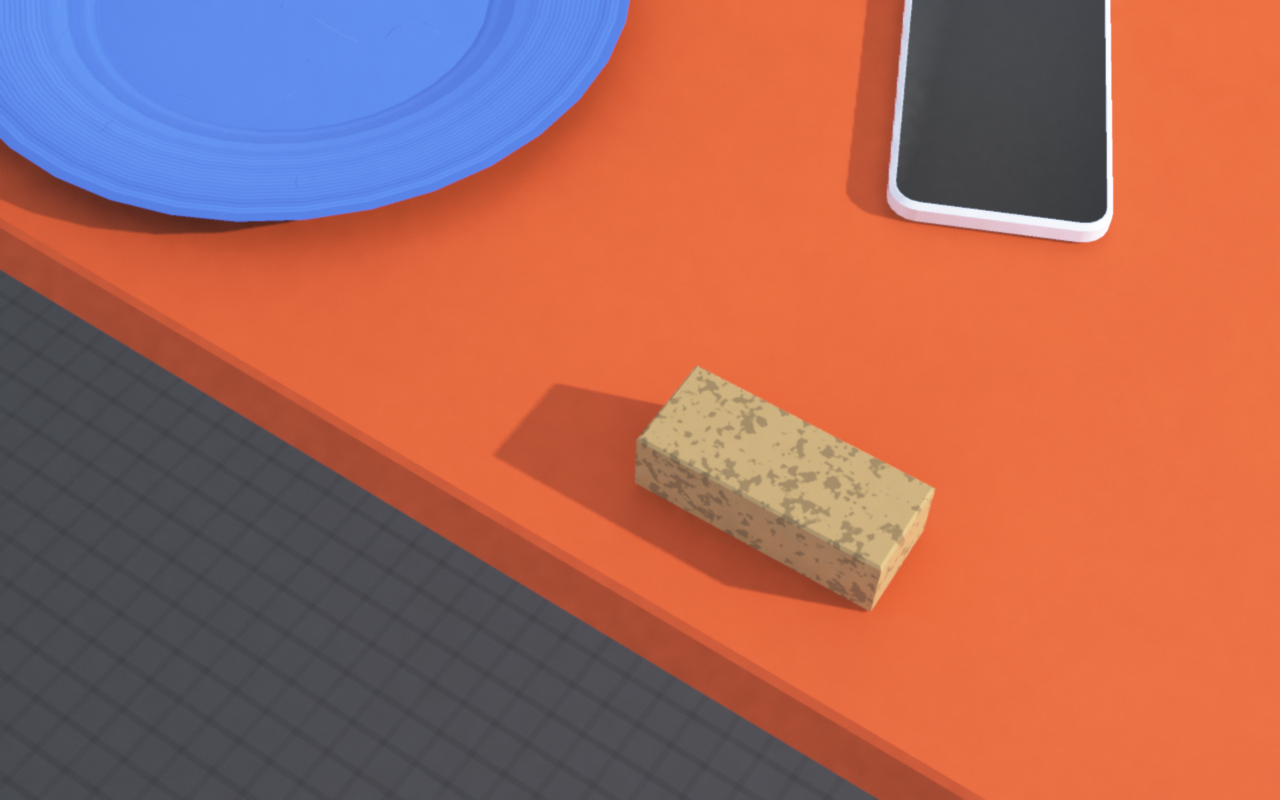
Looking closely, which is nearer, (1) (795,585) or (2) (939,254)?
(1) (795,585)

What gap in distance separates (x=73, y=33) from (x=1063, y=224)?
1.078 ft

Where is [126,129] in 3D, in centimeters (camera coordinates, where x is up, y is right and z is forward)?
(8.5, -16.2, 55.5)

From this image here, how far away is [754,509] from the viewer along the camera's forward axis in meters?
0.466

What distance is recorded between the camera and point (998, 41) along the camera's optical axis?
0.594 m

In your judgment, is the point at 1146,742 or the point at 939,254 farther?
the point at 939,254

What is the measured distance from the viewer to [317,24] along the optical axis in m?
0.596

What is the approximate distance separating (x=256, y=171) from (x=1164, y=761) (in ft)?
1.032

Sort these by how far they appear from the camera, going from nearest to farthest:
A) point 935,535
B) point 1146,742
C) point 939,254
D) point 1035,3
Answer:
point 1146,742, point 935,535, point 939,254, point 1035,3

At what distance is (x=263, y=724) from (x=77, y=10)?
95.1cm

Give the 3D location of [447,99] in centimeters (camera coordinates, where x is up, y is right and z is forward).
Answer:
(9.7, -6.2, 57.0)

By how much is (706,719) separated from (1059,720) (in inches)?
40.46

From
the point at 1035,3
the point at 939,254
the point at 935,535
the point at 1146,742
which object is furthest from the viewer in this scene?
the point at 1035,3

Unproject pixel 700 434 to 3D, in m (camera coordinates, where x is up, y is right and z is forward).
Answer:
(-0.009, 0.016, 0.475)

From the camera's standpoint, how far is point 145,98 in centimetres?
57.1

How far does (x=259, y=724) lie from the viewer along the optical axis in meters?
1.449

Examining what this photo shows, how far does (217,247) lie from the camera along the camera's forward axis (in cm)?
54.0

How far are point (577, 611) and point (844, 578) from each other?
0.258ft

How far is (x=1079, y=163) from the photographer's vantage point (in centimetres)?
56.0

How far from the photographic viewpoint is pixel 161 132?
1.826 feet

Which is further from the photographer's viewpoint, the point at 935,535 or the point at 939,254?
the point at 939,254

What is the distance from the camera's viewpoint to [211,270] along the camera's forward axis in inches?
21.06

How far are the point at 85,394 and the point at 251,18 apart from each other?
1124 millimetres
